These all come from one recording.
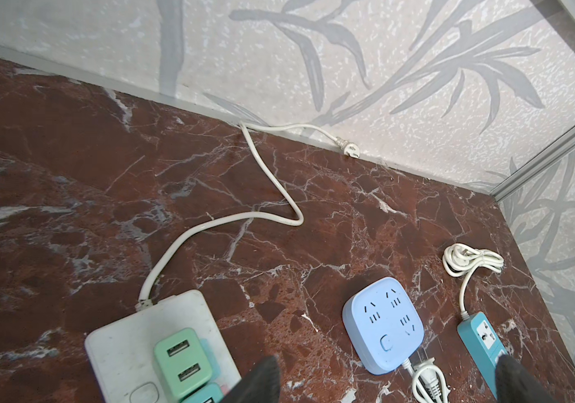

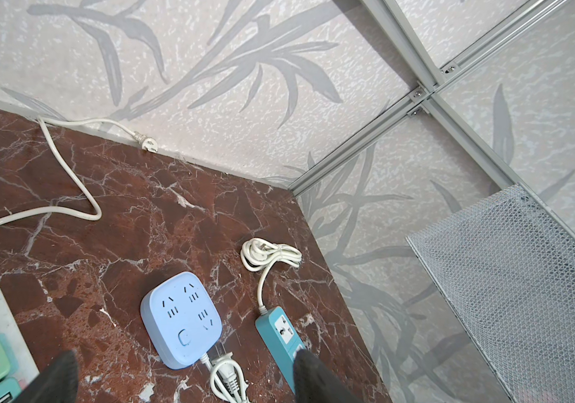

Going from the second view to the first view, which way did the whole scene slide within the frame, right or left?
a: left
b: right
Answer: b
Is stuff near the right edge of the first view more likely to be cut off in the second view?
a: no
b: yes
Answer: a
